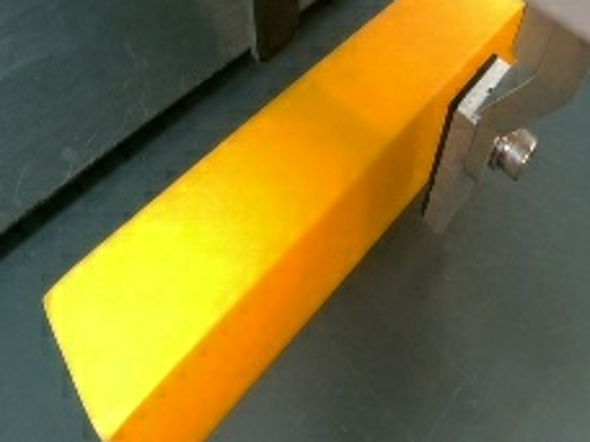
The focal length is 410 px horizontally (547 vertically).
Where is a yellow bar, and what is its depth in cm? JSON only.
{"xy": [172, 321], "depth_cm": 9.7}
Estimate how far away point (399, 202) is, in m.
0.149
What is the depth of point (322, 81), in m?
0.137
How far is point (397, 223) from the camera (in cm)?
15.2
